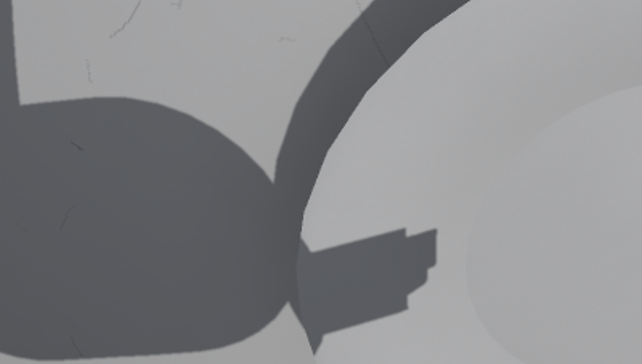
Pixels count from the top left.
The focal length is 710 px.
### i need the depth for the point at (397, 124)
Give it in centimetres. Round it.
12 cm

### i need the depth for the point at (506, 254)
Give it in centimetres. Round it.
15 cm

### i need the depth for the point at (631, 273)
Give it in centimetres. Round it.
15 cm

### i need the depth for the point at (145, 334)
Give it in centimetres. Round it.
18 cm

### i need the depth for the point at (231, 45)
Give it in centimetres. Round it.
13 cm

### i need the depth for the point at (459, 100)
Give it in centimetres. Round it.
12 cm

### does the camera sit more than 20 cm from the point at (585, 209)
no

